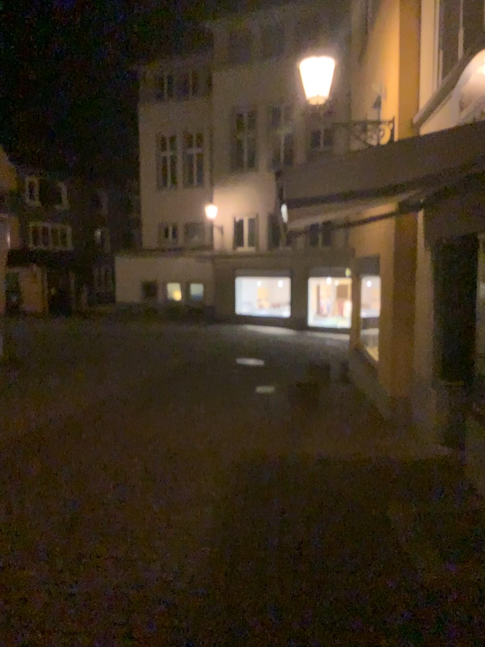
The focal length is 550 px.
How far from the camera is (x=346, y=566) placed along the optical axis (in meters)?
3.19

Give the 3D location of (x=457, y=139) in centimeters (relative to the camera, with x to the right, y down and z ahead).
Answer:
(117, -96, 296)

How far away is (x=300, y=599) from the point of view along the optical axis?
2854 millimetres

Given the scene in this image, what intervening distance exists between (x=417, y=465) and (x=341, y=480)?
77cm

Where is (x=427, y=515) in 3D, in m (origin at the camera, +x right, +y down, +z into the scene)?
(1.31, 1.41, 3.86)

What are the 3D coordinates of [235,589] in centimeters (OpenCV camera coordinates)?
(-4, 148, 296)

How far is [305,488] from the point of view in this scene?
4516 mm

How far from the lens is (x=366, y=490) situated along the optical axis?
4402 millimetres

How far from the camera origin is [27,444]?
492cm

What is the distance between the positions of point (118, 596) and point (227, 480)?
188cm

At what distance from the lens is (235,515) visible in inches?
154

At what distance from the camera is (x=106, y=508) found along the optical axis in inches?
152

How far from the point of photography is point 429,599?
280cm

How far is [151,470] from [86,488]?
25.0 inches

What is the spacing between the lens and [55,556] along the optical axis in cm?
315
